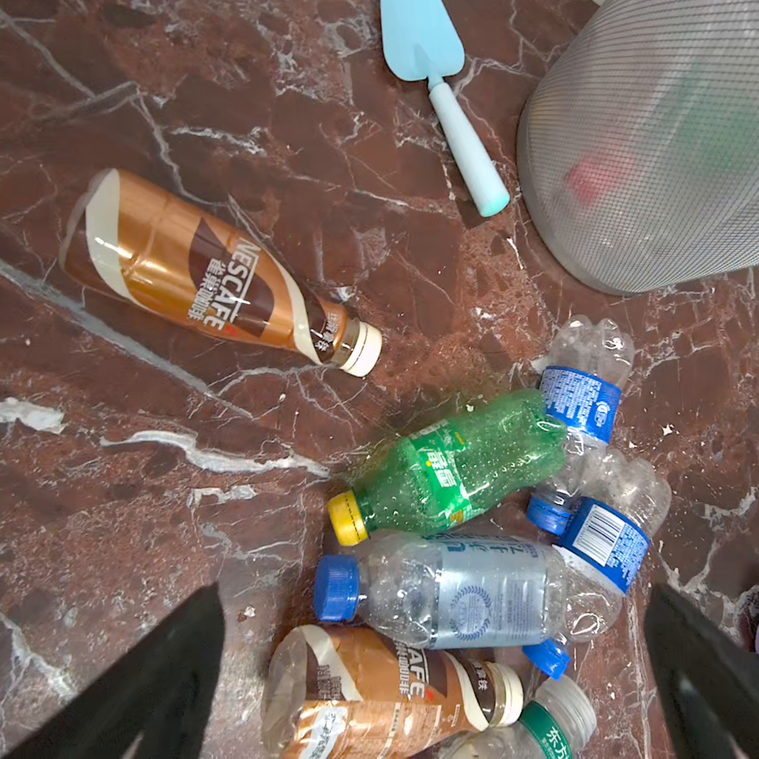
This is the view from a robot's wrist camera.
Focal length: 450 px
1. With two side-by-side cameras at this spot, which would have the smaller pixel offset between views: the cream-capped NESCAFE bottle at (145, 248) or the blue-capped bottle at (592, 350)?
The blue-capped bottle
2. Starting above the cream-capped NESCAFE bottle at (145, 248), does the gripper need to move right in the image to reach the green bottle at (451, 469)?
Yes
3. If a wiper moved rightward across the whole photo, which would it pass later, the green bottle at (451, 469) or the cream-capped NESCAFE bottle at (145, 248)?
The green bottle
4. Which of the blue-capped bottle at (592, 350) or the cream-capped NESCAFE bottle at (145, 248) could the wrist camera touch with a shorter straight move?
The cream-capped NESCAFE bottle
